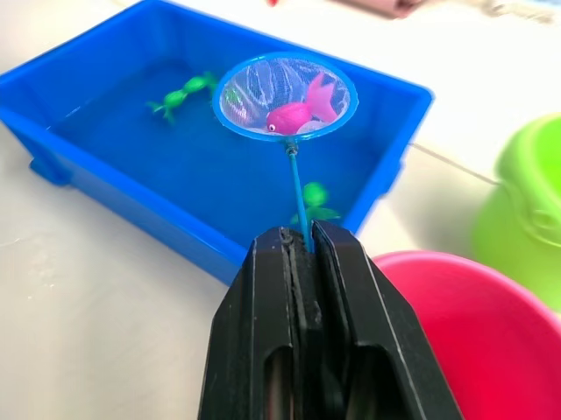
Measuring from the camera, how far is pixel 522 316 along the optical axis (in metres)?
0.147

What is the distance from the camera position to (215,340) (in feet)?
0.195

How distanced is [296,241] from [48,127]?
0.298 meters

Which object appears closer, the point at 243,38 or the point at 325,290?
the point at 325,290

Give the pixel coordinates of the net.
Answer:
(284, 97)

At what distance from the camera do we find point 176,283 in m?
0.242

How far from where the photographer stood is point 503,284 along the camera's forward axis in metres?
0.146

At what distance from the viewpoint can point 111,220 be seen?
0.271 m

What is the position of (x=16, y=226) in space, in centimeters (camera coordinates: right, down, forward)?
(-21.2, 1.5, 27.1)

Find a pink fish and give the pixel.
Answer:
[294,112]

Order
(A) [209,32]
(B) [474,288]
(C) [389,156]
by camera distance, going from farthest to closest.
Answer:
(A) [209,32]
(C) [389,156]
(B) [474,288]

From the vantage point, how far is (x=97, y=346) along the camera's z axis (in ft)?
0.725

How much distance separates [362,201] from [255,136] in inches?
3.01

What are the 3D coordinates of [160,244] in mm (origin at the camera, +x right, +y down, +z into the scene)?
(-91, 28, 258)

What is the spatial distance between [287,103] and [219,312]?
5.89 inches

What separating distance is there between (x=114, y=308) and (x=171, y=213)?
9.4 centimetres

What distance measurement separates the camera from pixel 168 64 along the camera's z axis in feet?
1.185

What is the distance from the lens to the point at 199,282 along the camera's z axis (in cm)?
24.3

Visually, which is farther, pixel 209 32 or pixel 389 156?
pixel 209 32
